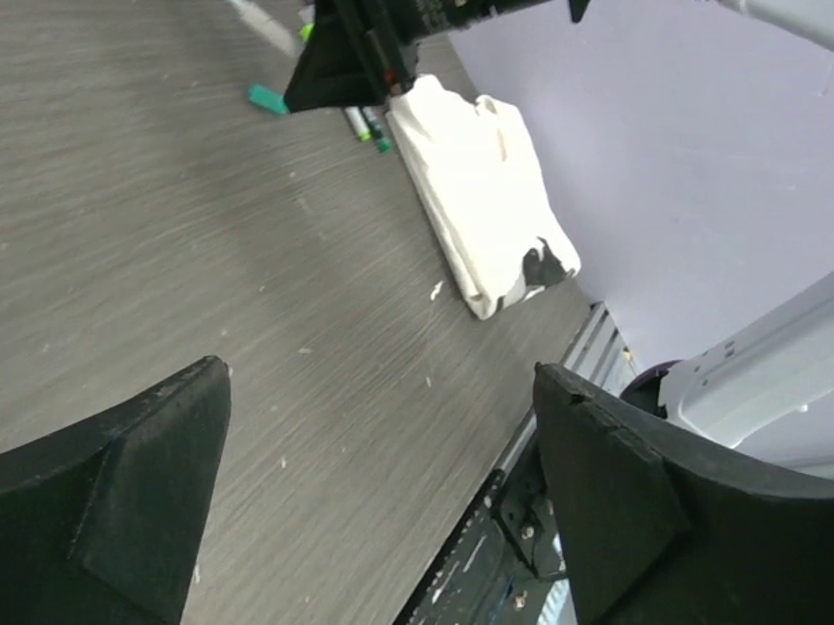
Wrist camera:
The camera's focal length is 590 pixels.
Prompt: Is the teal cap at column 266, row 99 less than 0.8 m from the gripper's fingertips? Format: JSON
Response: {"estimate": true}

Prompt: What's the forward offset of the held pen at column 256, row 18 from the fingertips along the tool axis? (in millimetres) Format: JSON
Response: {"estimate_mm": 392}

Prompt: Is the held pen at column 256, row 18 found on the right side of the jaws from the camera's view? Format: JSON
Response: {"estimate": false}

